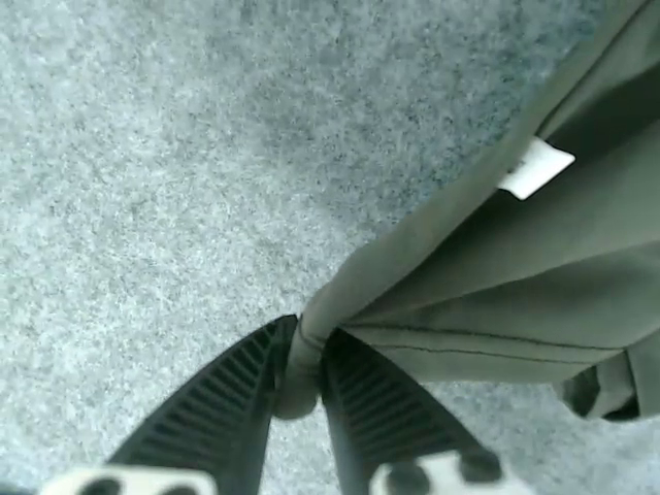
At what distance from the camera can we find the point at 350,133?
163 millimetres

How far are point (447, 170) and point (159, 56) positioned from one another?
0.347ft

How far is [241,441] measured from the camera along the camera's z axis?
0.285 feet

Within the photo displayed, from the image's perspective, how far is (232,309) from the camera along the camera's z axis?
0.605ft

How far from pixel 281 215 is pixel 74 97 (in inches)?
3.19

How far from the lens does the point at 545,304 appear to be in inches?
6.69

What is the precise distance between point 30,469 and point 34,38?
0.183m

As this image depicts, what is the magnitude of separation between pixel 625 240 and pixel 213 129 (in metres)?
0.145

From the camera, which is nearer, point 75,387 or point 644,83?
point 644,83

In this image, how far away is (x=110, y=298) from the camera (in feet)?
0.605

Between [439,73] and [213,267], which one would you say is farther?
[213,267]

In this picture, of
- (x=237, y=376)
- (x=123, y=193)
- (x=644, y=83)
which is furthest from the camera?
(x=123, y=193)

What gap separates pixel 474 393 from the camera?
192 millimetres

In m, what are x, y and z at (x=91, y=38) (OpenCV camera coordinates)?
(-0.079, -0.070, 0.155)

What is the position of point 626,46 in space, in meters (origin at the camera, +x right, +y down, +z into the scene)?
(0.089, -0.061, 0.139)

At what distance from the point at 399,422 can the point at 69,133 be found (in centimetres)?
14.9

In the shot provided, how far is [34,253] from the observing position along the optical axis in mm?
179

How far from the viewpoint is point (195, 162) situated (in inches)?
6.57

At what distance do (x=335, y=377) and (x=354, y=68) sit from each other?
103 mm

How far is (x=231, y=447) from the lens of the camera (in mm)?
85

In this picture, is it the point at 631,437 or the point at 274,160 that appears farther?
the point at 631,437

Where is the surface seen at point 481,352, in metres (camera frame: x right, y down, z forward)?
(0.057, 0.038, 0.174)

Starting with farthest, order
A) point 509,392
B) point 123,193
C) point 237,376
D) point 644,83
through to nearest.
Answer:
1. point 509,392
2. point 123,193
3. point 644,83
4. point 237,376
